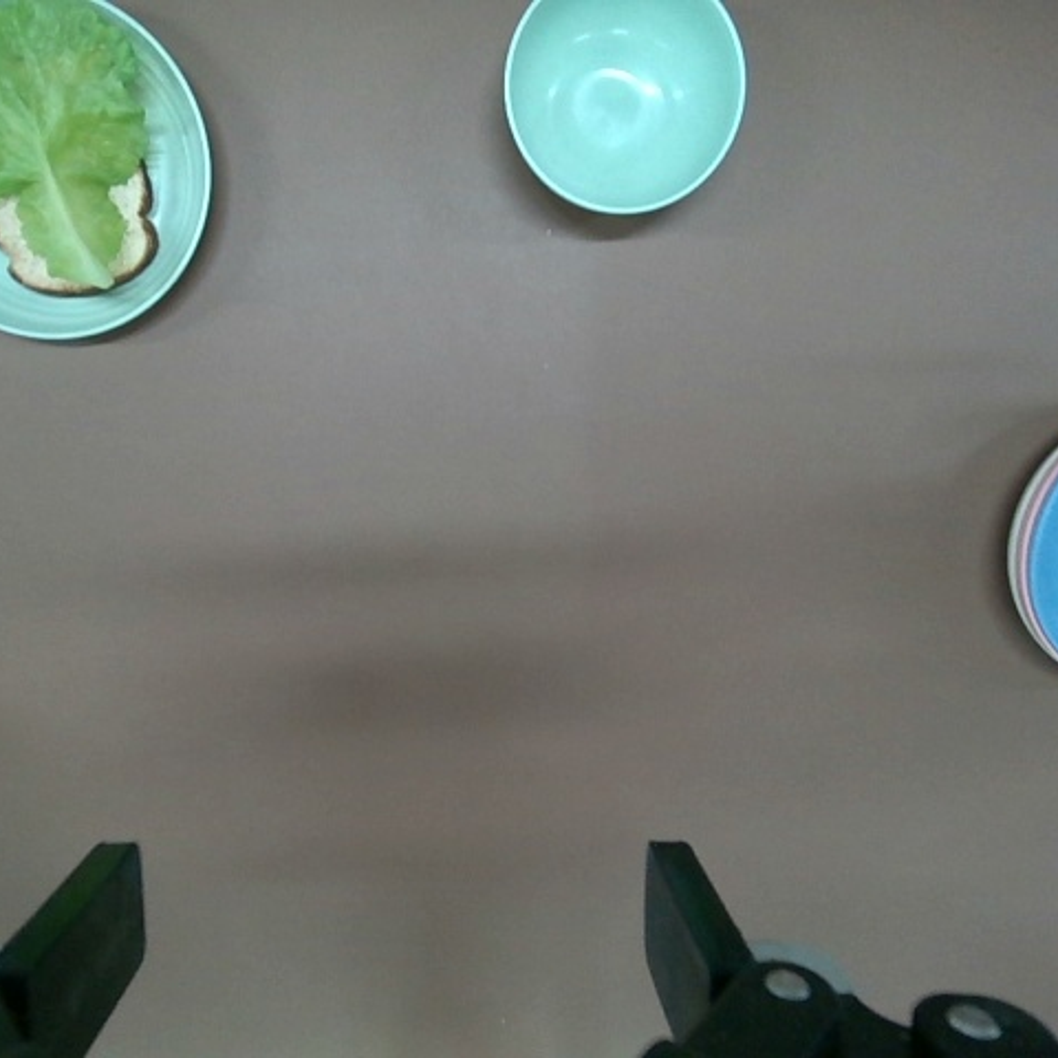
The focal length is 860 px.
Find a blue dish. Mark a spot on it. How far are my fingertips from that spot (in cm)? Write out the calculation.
Where the fingertips would meet: pixel (396, 861), depth ≈ 16.4 cm
Blue dish: pixel (627, 89), depth ≈ 50.9 cm
Ahead = object depth − fingertip depth = 50.9 − 16.4 = 34.5 cm
Right of the fingertips ≈ 11.7 cm
Down from the fingertips ≈ -33.2 cm
Straight-line distance = √(ahead² + right² + down²) = √(34.5² + 11.7² + (-33.2)²) = 49.3 cm
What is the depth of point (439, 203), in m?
0.533
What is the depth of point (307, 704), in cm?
59.2
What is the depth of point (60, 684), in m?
0.588
